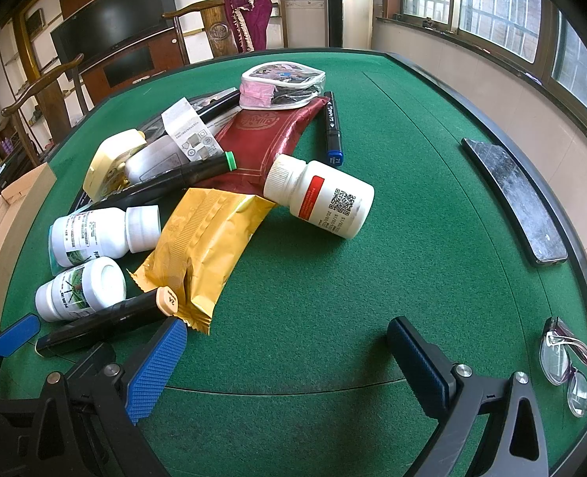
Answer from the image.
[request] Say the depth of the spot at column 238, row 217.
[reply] About 12.8 centimeters from the camera.
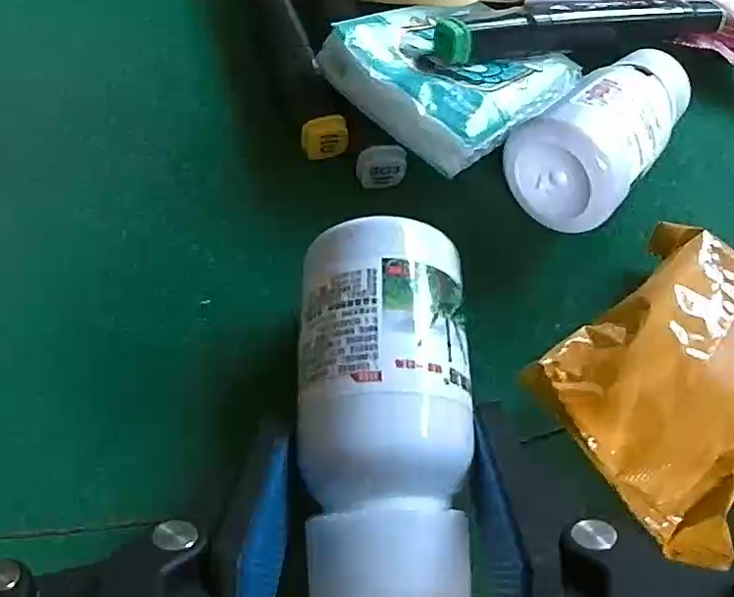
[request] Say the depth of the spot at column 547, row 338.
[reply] About 15.2 centimeters from the camera.
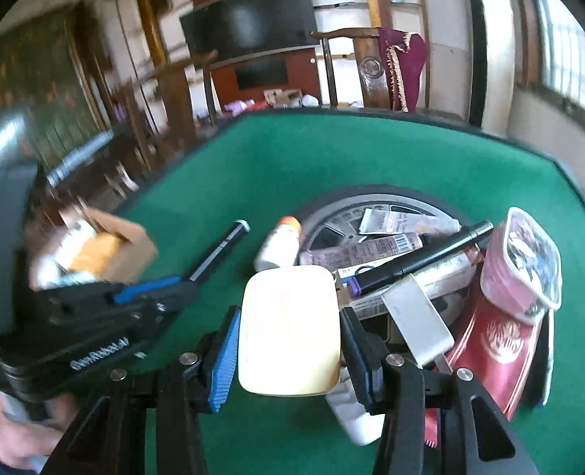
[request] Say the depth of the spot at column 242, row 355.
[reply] About 9.3 centimeters from the camera.
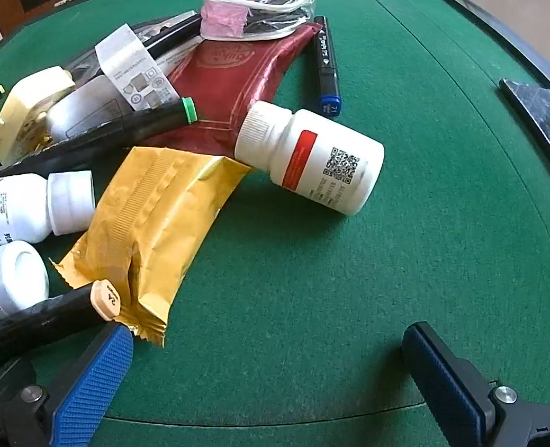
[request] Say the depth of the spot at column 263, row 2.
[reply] About 17.5 centimeters from the camera.
